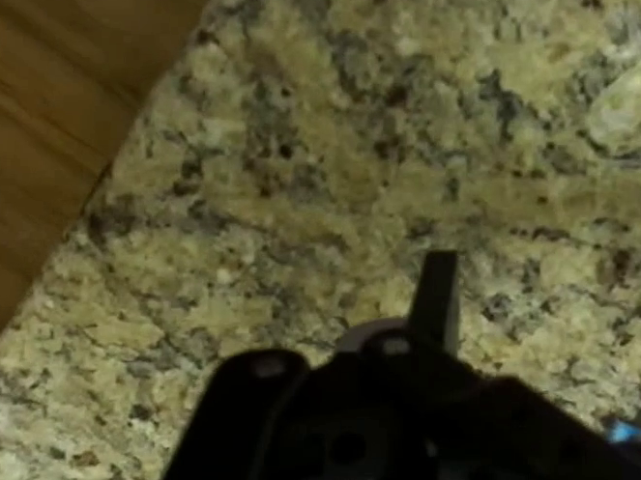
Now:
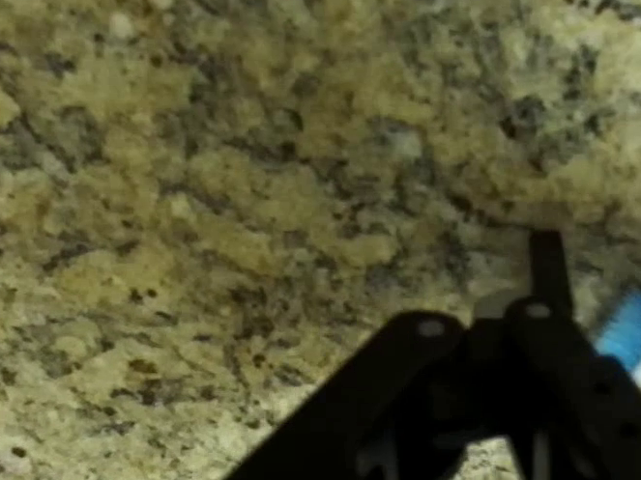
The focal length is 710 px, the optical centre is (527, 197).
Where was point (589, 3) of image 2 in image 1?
[527, 232]
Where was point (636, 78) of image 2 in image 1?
[570, 275]
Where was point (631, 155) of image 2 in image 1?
[578, 324]
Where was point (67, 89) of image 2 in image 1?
[193, 317]
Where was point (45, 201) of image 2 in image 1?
[184, 389]
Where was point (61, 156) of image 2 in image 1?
[192, 360]
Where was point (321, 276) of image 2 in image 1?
hidden
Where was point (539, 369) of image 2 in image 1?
on the gripper
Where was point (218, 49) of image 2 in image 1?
[287, 284]
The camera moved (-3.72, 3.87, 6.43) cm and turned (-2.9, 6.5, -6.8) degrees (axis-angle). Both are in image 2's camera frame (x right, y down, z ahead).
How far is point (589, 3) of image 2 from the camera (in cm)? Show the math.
Match in image 1: (527, 232)
Lens distortion: small
Without the rotation = (527, 232) rotated by (2.9, -6.5, 6.8) degrees = (444, 191)
Parallax in y = 191 - 3 = 188 px
Pixels from centre = 191 - 197 = -6 px
Depth = (focal length * move down - pixels from centre * move ahead) / parallax = (710 * 3.87 - (-6) * 6.43) / 188 = (2747.7 - (-38.58)) / 188 = 2786.28 / 188 = 14.8 cm
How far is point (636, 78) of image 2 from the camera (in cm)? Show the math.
Match in image 1: (570, 275)
Lens distortion: small
Without the rotation = (570, 275) rotated by (2.9, -6.5, 6.8) degrees = (482, 239)
Parallax in y = 239 - 78 = 161 px
Pixels from centre = 239 - 197 = 42 px
Depth = (focal length * move down - pixels from centre * move ahead) / parallax = (710 * 3.87 - 42 * 6.43) / 161 = (2747.7 - 270.06) / 161 = 2477.64 / 161 = 15.4 cm
